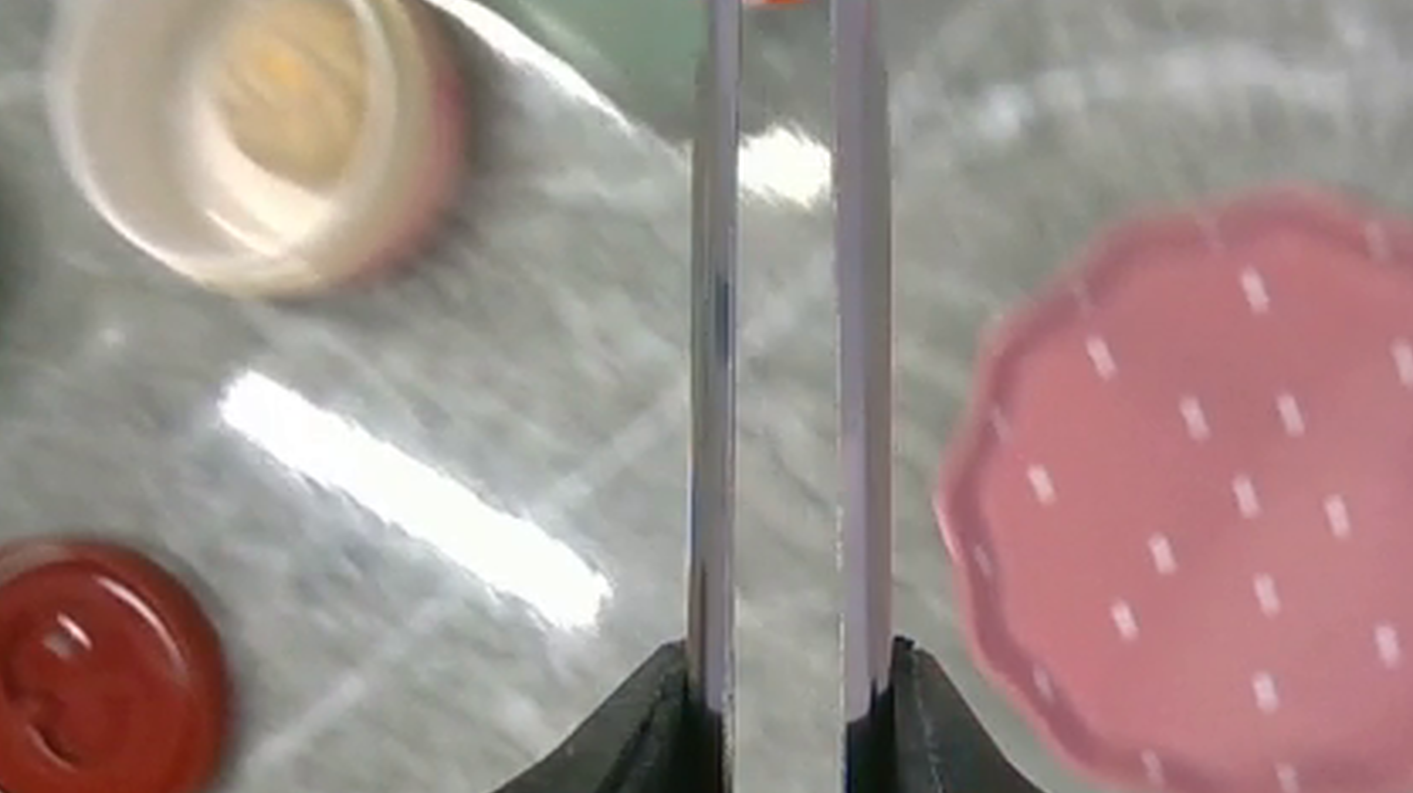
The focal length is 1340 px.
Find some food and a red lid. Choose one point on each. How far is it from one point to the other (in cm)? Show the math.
Food: pixel (293, 45), depth ≈ 40.5 cm
Red lid: pixel (66, 655), depth ≈ 48.3 cm
Offset across the image ≈ 22.7 cm
Depth offset = 48.3 - 40.5 = 7.8 cm
Distance = √(offset across the image² + depth offset²) = √(22.7² + 7.8²) = 24.0 cm
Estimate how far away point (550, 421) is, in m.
0.458
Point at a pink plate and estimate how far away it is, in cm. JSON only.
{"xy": [1265, 499], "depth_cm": 42.2}
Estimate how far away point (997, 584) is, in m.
0.433
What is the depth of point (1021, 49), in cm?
42.6
